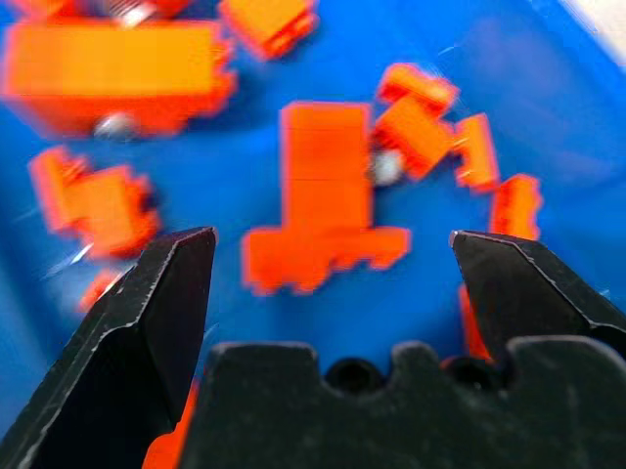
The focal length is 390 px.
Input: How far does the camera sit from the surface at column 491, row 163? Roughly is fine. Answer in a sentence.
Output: It's about 16 cm away.
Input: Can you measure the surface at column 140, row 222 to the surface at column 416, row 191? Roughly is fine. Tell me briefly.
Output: 11 cm
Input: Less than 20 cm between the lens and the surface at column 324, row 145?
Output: Yep
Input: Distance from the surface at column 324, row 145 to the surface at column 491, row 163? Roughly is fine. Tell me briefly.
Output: Roughly 7 cm in a straight line.
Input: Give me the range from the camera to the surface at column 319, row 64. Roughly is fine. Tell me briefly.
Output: Somewhere near 17 cm.
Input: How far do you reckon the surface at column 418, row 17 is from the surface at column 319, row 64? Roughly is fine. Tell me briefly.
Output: Around 5 cm, point to point.
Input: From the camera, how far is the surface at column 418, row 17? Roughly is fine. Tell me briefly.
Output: 18 cm, roughly.
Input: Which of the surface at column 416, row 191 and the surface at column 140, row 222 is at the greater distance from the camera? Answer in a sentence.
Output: The surface at column 416, row 191 lies farther out.
